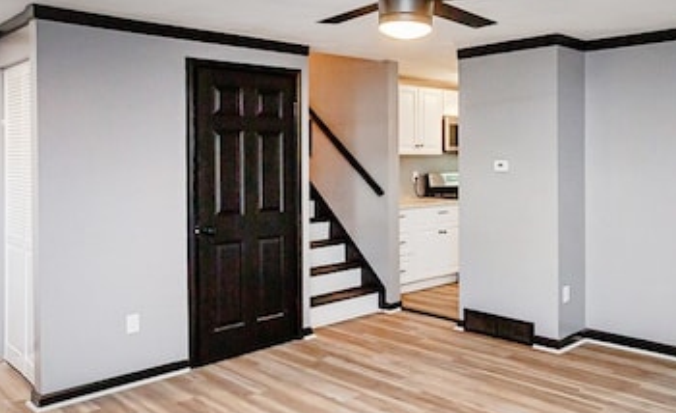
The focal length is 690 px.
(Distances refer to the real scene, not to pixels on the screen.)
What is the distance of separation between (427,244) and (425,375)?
116 inches

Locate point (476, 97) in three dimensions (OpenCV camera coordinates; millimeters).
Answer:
(1112, -873, 5467)

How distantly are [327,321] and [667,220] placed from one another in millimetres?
2895

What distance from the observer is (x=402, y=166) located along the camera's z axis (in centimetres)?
821

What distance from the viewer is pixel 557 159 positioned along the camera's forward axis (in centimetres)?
491

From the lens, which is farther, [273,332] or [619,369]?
[273,332]

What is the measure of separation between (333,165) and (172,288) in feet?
8.12

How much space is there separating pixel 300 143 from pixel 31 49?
1976 mm

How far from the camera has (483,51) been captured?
17.6 feet

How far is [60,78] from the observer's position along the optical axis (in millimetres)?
4361

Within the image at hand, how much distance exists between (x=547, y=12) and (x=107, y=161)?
9.50 ft

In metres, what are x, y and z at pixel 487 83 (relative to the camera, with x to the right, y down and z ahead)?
(1.18, -0.97, 5.37)

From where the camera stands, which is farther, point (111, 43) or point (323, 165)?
point (323, 165)

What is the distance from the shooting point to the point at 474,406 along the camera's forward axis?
13.0ft

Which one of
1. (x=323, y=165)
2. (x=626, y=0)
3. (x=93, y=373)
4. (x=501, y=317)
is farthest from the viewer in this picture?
(x=323, y=165)

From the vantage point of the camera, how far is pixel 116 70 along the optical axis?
4590mm

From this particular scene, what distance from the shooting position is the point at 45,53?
4304mm

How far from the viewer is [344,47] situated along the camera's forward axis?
18.7 feet

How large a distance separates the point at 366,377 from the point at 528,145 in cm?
209

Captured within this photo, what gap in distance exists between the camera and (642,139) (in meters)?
4.83

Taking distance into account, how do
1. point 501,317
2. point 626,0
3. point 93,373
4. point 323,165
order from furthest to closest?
point 323,165, point 501,317, point 93,373, point 626,0

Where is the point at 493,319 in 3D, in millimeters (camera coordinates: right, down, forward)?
(1252, 908, 5403)

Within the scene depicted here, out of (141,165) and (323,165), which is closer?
(141,165)
